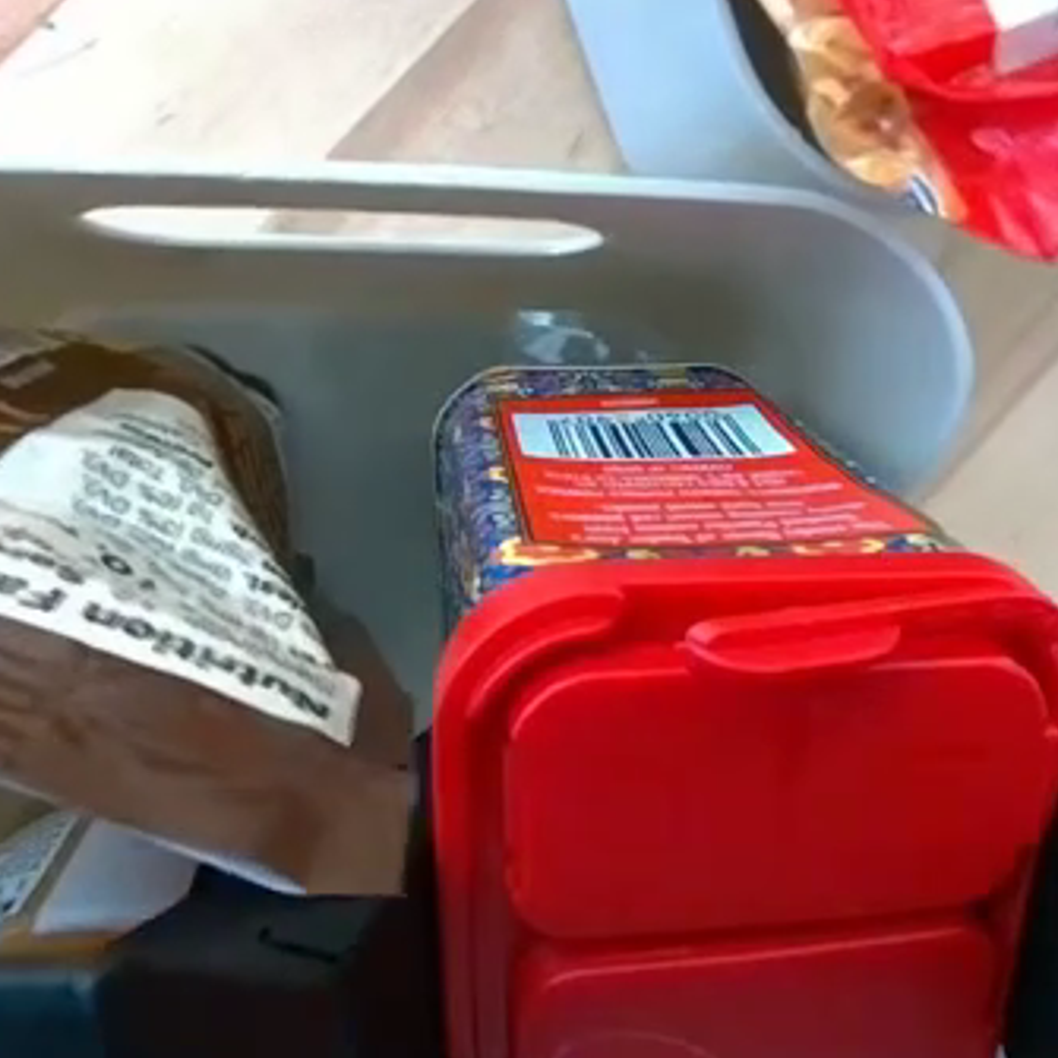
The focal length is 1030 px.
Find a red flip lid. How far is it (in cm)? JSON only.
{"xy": [753, 772], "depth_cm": 6.6}
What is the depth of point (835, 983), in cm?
7.4
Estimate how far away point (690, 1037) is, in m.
0.073
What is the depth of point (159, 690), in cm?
7.3
